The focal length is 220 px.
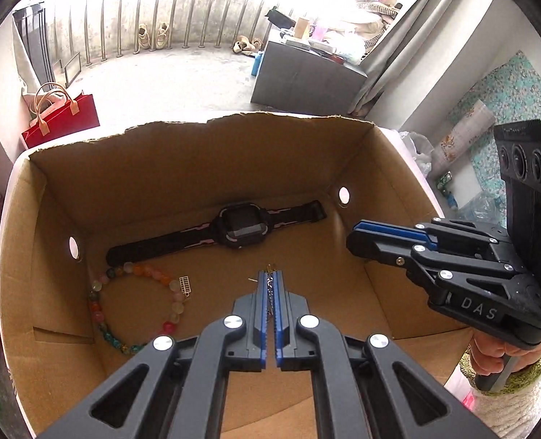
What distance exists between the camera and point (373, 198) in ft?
0.68

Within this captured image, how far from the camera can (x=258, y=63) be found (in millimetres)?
1255

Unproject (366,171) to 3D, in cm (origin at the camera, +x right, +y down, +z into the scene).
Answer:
(9.7, -4.9, 20.9)

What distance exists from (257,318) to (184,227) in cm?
14.2

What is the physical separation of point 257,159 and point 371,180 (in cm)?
11.5

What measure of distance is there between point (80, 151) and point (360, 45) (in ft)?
4.62

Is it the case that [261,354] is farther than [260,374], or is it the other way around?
[260,374]

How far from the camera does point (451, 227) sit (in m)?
0.13

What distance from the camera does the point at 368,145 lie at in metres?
0.20

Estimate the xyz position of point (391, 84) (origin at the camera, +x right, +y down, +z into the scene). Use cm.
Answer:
(78.9, -87.9, 109.9)

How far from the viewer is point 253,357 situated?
0.206 ft

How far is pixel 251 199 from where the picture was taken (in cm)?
22.4

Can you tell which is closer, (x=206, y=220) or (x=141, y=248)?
(x=141, y=248)

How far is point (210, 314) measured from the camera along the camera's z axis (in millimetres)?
169

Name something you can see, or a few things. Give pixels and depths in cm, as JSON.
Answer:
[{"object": "watch", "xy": [240, 228], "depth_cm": 19.9}, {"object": "cardboard box", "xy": [230, 156], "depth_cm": 16.2}]

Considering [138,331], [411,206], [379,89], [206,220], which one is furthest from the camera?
[379,89]

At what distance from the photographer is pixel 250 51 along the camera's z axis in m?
1.51

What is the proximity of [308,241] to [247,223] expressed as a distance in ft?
0.23
